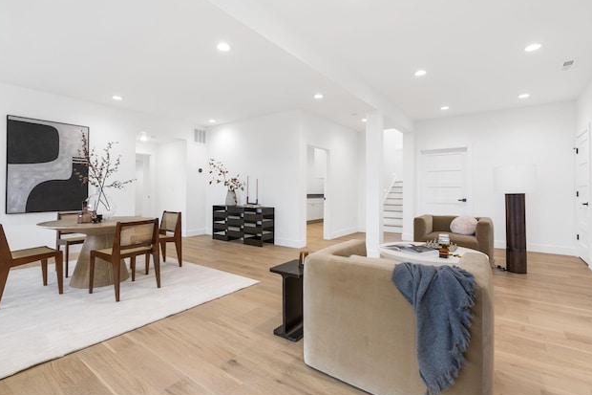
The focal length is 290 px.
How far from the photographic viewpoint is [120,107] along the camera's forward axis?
5.32 metres

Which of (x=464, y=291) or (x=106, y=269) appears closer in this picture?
(x=464, y=291)

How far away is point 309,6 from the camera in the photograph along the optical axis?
257 centimetres

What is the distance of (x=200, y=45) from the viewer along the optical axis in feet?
9.86

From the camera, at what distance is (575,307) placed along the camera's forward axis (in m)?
2.65

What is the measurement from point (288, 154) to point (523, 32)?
3.63m

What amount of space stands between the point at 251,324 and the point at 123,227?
1.60 meters

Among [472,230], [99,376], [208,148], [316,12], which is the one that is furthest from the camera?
[208,148]

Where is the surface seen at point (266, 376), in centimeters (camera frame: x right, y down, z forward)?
(-17, 103, 164)

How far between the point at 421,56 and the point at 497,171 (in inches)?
74.8

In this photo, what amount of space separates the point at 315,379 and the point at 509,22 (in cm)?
353

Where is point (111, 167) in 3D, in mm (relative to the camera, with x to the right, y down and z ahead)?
(-3409, -545, 5279)

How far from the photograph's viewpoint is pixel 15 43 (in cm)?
305

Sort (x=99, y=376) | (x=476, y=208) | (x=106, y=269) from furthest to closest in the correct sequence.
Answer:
(x=476, y=208)
(x=106, y=269)
(x=99, y=376)

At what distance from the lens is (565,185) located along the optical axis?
4.94m

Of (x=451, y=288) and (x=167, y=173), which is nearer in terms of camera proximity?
(x=451, y=288)

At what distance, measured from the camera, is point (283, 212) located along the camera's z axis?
5.57m

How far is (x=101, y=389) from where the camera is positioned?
1.52 m

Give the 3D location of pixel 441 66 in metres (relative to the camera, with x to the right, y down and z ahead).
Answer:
(1.88, -1.69, 3.71)

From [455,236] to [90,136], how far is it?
6075 mm

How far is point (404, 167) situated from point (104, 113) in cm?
607

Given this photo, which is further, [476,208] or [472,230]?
[476,208]

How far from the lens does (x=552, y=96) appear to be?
4713 mm
